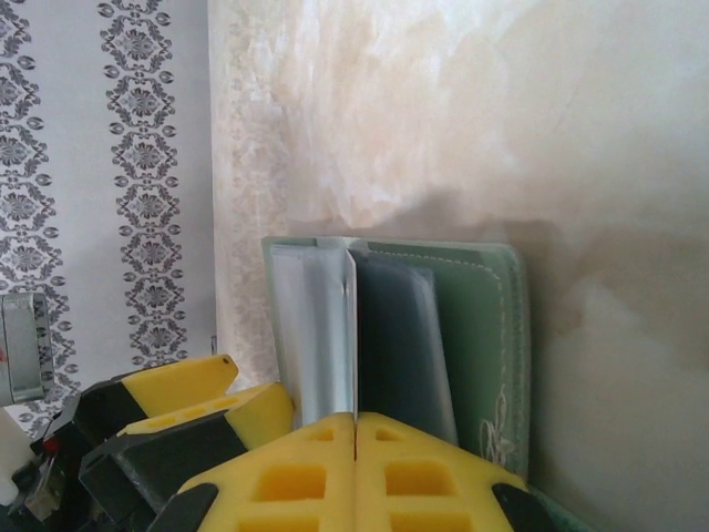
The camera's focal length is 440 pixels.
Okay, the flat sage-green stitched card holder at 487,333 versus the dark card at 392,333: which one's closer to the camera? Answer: It's the flat sage-green stitched card holder.
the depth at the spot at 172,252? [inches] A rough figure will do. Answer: The depth is 22 in.
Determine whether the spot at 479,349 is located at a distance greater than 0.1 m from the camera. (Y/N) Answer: N.
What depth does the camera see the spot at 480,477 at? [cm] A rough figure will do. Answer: Its depth is about 7 cm.
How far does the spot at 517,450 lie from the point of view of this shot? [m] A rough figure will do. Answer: Depth: 0.08 m.
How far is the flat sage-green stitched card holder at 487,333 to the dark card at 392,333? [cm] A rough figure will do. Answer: I'd say 3 cm.
